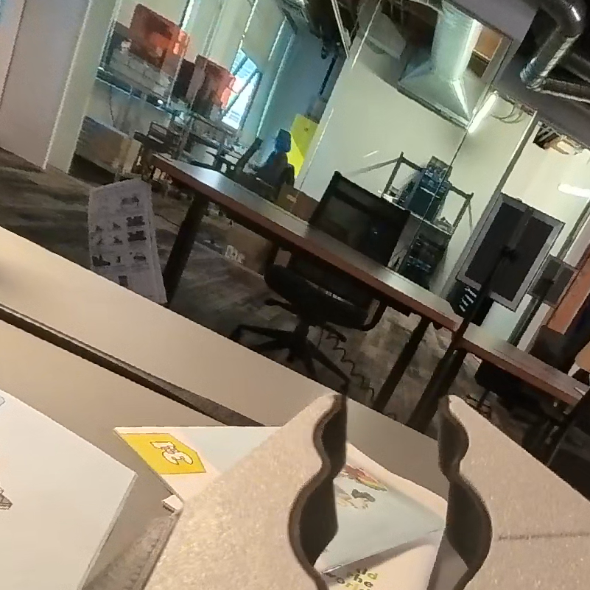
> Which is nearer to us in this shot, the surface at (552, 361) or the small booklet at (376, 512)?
The small booklet at (376, 512)
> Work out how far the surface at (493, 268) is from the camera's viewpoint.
6.5 feet
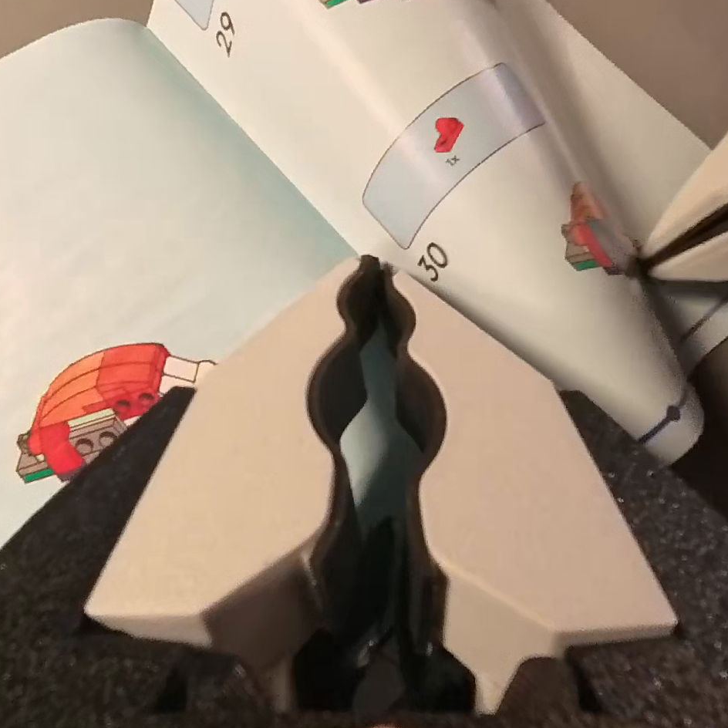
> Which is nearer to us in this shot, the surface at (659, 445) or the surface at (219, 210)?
The surface at (659, 445)
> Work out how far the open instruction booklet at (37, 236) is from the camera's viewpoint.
0.5 feet
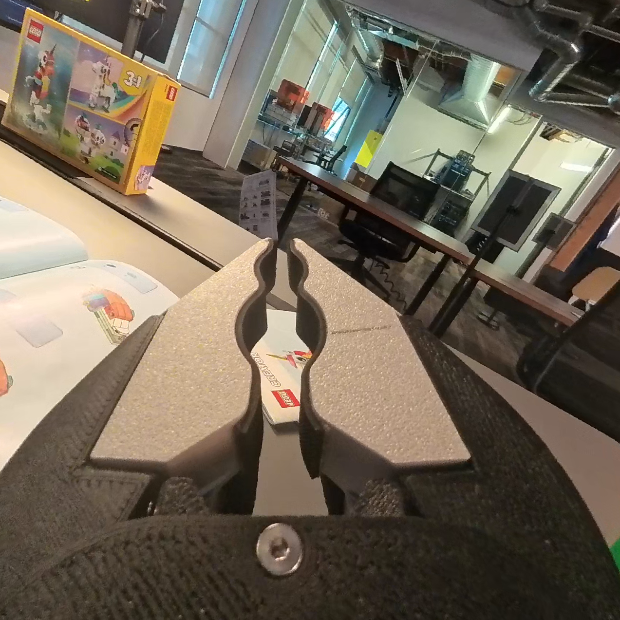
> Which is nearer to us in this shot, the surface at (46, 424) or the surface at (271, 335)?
The surface at (46, 424)
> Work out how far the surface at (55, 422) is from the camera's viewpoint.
0.2 feet
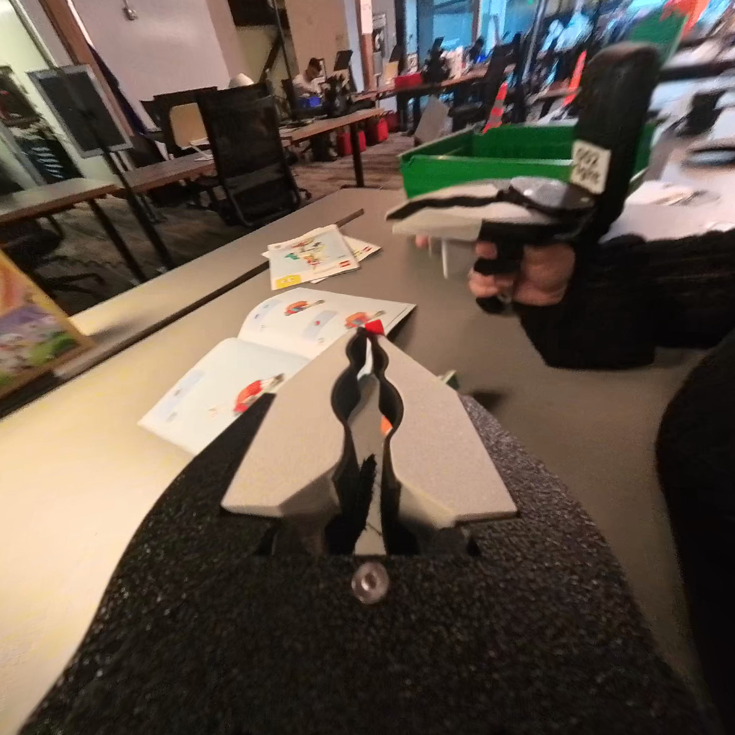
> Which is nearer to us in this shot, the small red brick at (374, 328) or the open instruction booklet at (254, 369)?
The small red brick
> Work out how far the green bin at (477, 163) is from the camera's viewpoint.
1.3 feet
